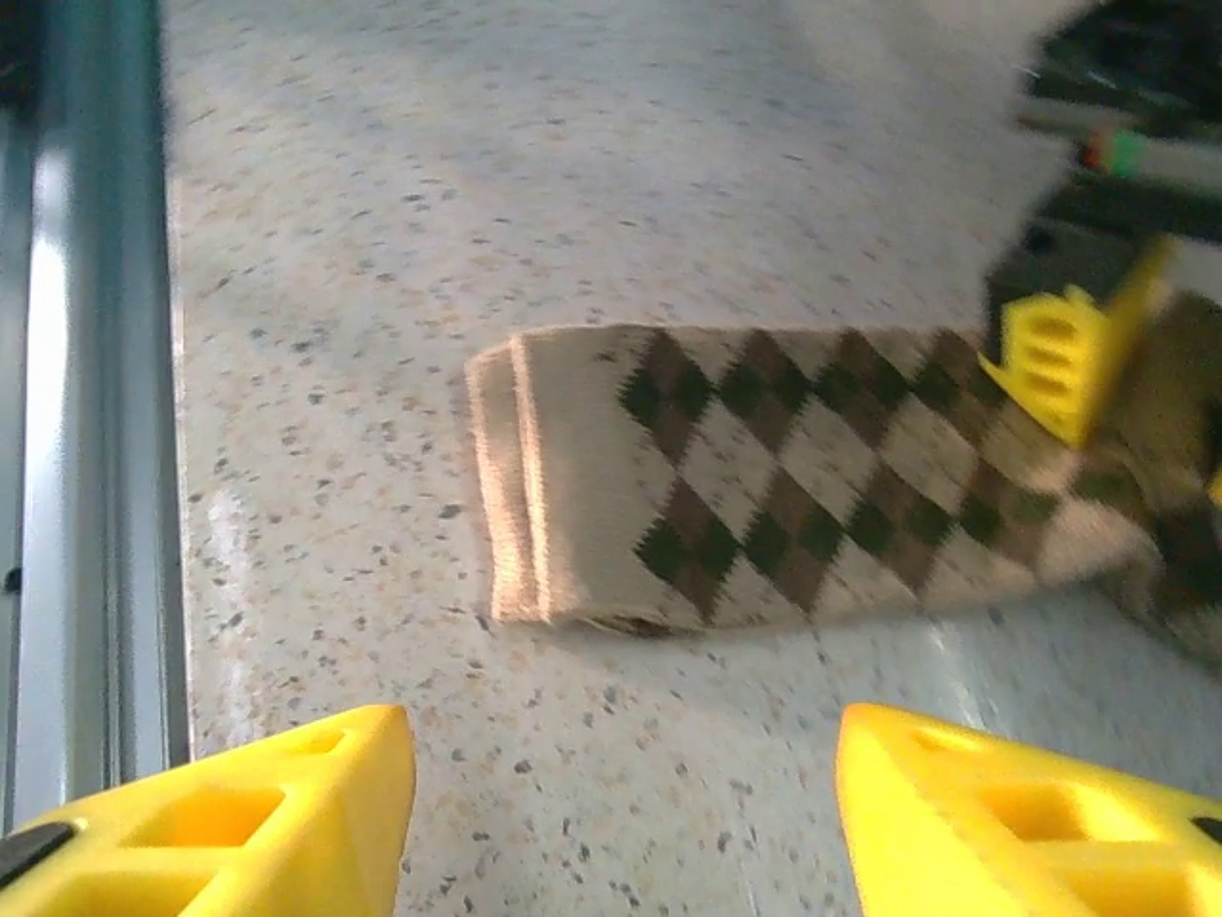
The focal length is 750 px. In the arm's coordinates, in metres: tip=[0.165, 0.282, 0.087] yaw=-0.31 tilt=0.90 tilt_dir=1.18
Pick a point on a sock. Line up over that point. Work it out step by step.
Sock: at (766, 478)
Spot straight below the gripper: (590, 775)
Error right in the picture ≈ 0.044 m
Error up in the picture ≈ 0.070 m
Picture right, in the arm's axes = (cos(yaw), sin(yaw)) = (cos(-0.31), sin(-0.31)) = (0.952, -0.305)
Picture up, in the arm's axes = (-sin(yaw), cos(yaw)) = (0.305, 0.952)
Move = error right × picture right + error up × picture up = 0.044 × (0.952, -0.305) + 0.070 × (0.305, 0.952) = (0.063, 0.053) m
Goal = tip + move = (0.165, 0.282) + (0.063, 0.053) = (0.228, 0.335) m
Distance to move = √(0.063² + 0.053²) = 0.082 m
Lined up already (within 0.02 m)? 0.082 ≥ 0.02, so no
